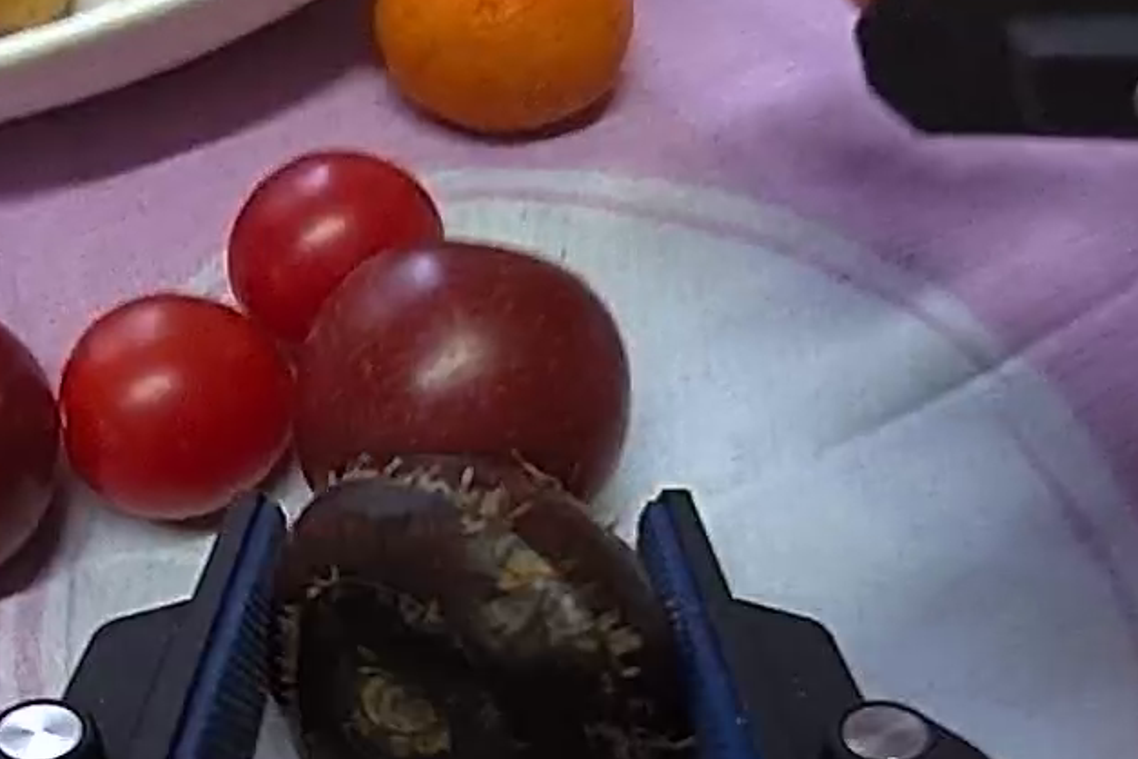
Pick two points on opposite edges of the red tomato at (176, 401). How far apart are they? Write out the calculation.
Actual size ≈ 2.8 cm
Edge pixels: (176, 296), (176, 520)
Size in pixels = 520 - 296 = 224 px
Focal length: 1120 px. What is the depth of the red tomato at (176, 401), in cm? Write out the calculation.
Depth = focal length × actual size / size in pixels = 1120 × 2.8 / 224 = 14.0 cm
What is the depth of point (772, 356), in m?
0.162
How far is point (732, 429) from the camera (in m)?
0.154
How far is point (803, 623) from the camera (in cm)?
9.1
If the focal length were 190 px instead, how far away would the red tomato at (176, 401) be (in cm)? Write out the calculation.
Depth = focal length × actual size / size in pixels = 190 × 2.8 / 224 = 2.4 cm
